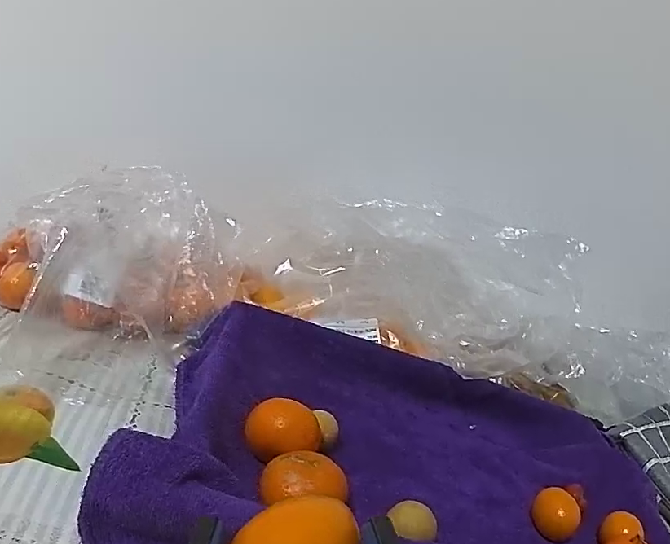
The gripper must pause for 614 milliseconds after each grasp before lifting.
- Check whether the spot at (438, 514) lies at a greater depth than the spot at (55, 82). Write 1 for yes and 0 for no.
- 0
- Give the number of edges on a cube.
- 12 edges
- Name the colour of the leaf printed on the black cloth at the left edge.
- The cloth is white; the leaf is green
- I want the one farther from the camera, the spot at (60, 455) or the spot at (154, 254).
- the spot at (154, 254)
- Estimate how far from the lens the spot at (247, 18) is.
- roughly 41.1 centimeters
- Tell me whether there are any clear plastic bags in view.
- Yes, there are clear plastic bags in view.
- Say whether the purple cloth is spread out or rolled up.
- Spread out
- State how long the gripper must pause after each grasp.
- 614 milliseconds
- So how far away from us is the purple towel seen at (465, 441) in this picture?
- roughly 34.7 centimeters
